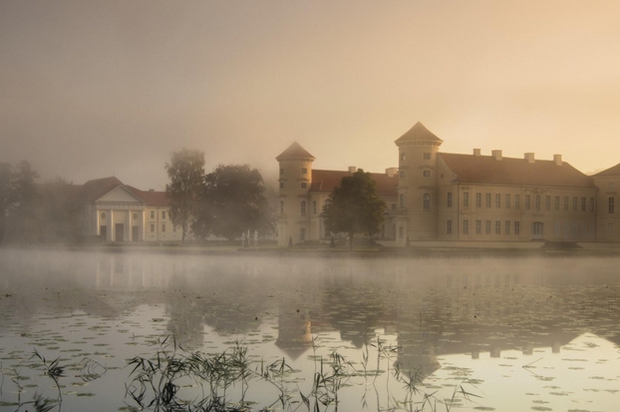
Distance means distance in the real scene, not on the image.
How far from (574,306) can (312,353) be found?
10122 mm

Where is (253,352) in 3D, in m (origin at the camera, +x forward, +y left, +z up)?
(11.93, 0.89, -2.31)

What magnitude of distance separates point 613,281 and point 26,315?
74.9ft

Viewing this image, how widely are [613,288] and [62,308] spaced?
18.2 meters

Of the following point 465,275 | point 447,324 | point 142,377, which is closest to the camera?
point 142,377

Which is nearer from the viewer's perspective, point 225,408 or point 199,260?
point 225,408

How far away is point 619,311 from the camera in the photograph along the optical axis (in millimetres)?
18438

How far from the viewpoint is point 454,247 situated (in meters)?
78.1

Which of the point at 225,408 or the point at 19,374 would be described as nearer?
the point at 225,408

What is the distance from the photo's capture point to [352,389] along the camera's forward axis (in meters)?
9.59

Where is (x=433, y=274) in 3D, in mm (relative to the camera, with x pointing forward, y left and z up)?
(35375, -5748, -3212)

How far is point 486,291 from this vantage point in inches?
969

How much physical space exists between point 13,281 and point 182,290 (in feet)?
26.6

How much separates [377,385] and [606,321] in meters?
8.47

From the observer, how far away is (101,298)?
837 inches

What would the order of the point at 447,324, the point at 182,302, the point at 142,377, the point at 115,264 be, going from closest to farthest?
the point at 142,377, the point at 447,324, the point at 182,302, the point at 115,264

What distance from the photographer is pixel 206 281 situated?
94.0 ft

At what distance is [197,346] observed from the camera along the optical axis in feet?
40.8

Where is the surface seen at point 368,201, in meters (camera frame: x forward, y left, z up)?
(76.38, -5.88, 0.50)

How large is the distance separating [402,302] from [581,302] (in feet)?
16.2

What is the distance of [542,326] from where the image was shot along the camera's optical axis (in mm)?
15320

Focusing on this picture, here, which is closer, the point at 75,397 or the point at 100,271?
the point at 75,397

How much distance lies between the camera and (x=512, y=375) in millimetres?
10328
